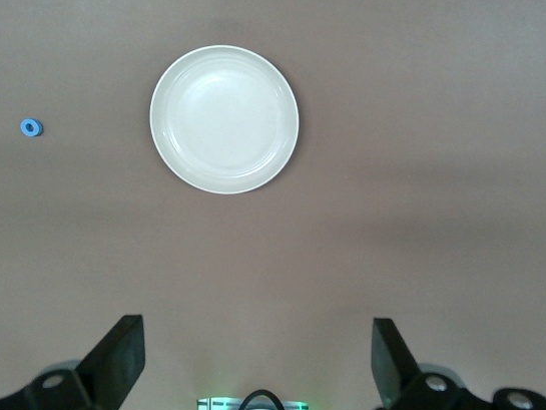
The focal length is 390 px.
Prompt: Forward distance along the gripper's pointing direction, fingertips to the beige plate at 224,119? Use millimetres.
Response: 388 mm

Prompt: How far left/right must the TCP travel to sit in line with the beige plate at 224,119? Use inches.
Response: 2.8 in to the left

